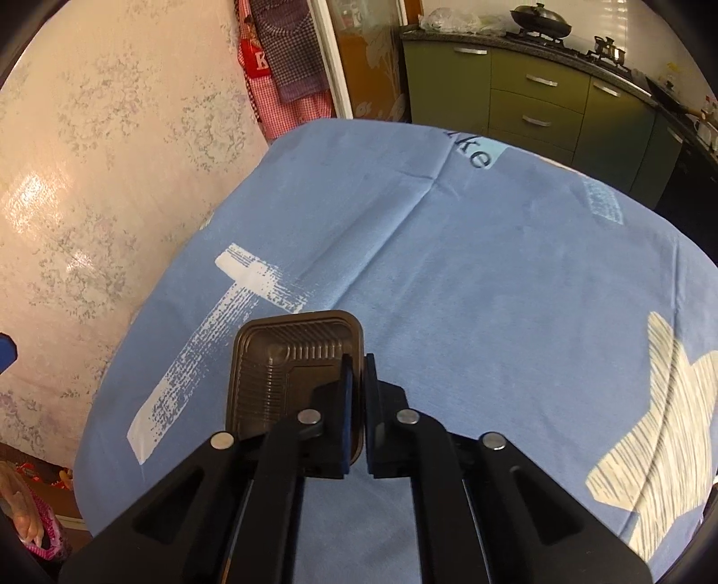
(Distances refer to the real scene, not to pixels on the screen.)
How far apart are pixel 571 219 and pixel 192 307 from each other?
0.331m

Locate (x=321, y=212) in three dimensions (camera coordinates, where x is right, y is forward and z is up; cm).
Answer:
(-3.1, 23.6, 7.3)

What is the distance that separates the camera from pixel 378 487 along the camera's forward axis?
118mm

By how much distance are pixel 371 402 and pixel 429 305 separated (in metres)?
0.096

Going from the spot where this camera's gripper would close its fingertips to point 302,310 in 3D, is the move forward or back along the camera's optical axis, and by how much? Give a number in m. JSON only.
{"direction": "forward", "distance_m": 0.056}

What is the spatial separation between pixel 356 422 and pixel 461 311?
0.098 meters

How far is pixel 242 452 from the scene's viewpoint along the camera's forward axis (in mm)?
64

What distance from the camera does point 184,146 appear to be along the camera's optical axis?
23.82 inches

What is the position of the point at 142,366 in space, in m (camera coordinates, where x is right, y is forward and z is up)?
(-0.189, 0.186, -0.063)

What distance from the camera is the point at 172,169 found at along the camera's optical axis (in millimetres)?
605

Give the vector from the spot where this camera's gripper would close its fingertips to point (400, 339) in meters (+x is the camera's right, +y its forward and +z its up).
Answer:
(0.025, 0.032, 0.011)

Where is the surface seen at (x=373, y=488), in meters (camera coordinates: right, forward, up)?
(0.009, 0.118, -0.099)

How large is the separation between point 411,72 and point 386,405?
4.640 feet

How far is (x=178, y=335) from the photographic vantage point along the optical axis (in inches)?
7.70

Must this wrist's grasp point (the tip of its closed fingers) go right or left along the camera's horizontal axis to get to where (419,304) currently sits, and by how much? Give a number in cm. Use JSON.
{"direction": "right", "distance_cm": 3.9}

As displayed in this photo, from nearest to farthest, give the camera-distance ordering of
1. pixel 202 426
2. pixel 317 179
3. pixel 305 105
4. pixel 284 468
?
pixel 284 468, pixel 202 426, pixel 317 179, pixel 305 105

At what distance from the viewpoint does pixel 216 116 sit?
0.650 metres

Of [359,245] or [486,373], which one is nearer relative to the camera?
[486,373]

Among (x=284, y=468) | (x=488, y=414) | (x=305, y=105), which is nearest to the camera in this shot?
(x=284, y=468)

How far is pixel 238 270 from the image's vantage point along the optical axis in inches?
8.66

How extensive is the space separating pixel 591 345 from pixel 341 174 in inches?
10.27

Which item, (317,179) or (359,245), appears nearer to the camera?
(359,245)

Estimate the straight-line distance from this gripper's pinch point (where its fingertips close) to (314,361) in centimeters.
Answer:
2.1

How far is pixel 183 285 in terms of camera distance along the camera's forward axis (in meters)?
0.226

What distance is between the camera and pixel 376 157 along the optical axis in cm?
25.8

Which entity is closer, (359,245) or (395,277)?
(395,277)

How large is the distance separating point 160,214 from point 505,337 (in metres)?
0.848
